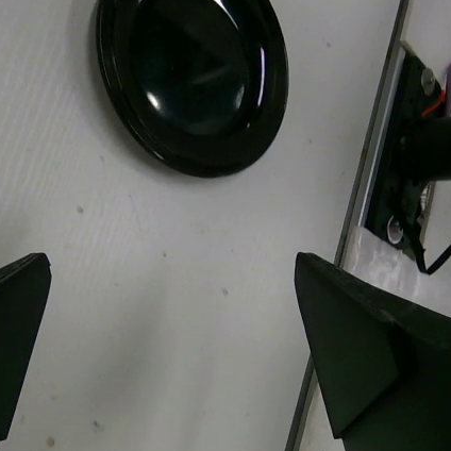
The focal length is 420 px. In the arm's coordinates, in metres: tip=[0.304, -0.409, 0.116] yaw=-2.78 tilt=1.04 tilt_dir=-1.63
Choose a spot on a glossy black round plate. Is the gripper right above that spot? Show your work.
Glossy black round plate: at (191, 62)
Where the gripper would land: (74, 249)
Error right in the image ≈ 0.070 m
Error up in the image ≈ 0.115 m
Image right, in the arm's axes = (cos(yaw), sin(yaw)) = (cos(-2.78), sin(-2.78)) = (-0.935, -0.354)
Image up, in the arm's axes = (-sin(yaw), cos(yaw)) = (0.354, -0.935)
Move = error right · image right + error up · image up = 0.070 · (-0.935, -0.354) + 0.115 · (0.354, -0.935) = (-0.025, -0.132) m
New position = tip + move = (0.304, -0.409) + (-0.025, -0.132) = (0.279, -0.541) m
Length of the move = √((-0.025)² + (-0.132)²) = 0.134 m
Lined up (within 0.02 m)? 0.134 ≥ 0.02, so no
